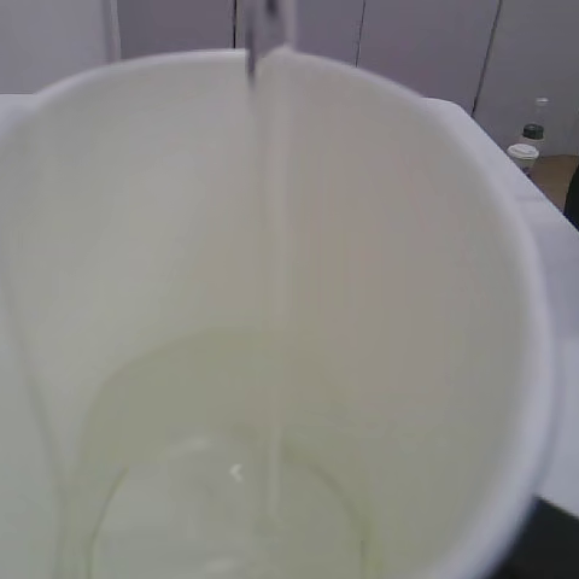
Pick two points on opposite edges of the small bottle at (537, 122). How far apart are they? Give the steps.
Real span ≈ 16.2 cm
Edges: (530, 143), (547, 98)
Apparent span = √((547 − 530)² + (143 − 98)²) = 48 px
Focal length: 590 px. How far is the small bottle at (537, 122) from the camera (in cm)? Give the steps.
Depth = focal length × real span ÷ apparent span = 590 × 16.2 ÷ 48 = 199.1 cm
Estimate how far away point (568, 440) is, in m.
0.23
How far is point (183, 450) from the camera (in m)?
0.15
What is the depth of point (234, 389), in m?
0.15
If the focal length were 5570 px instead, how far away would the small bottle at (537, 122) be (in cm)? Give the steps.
Depth = focal length × real span ÷ apparent span = 5570 × 16.2 ÷ 48 = 1879.9 cm
